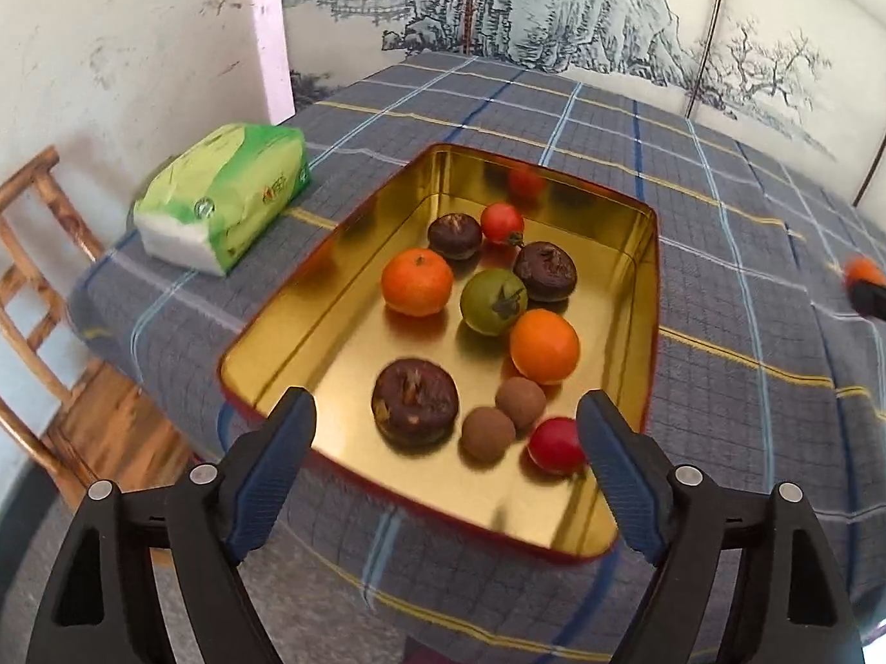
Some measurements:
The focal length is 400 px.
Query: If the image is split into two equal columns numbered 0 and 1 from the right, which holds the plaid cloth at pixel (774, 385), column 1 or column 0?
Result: column 0
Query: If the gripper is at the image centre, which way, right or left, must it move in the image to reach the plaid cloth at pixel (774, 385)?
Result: right
